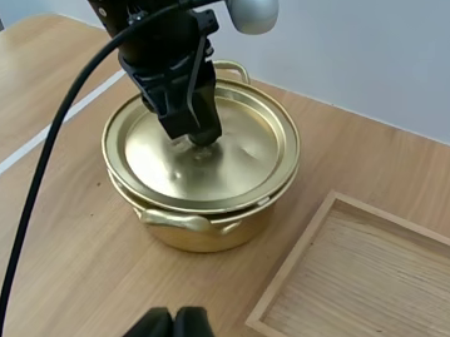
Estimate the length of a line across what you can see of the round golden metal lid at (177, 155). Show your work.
Physical size ≈ 16.5 cm
Opposite edges: (110, 170), (296, 130)
Size in pixels = √((296 − 110)² + (170 − 130)²) = 190 px
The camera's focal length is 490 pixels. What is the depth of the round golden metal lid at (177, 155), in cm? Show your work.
Distance = focal length × physical size / size in pixels = 490 × 16.5 / 190 = 42.6 cm
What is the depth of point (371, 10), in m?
0.47
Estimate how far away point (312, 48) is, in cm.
53.9
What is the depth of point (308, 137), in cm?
54.0
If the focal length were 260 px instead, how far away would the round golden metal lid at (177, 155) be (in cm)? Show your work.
Distance = focal length × physical size / size in pixels = 260 × 16.5 / 190 = 22.6 cm
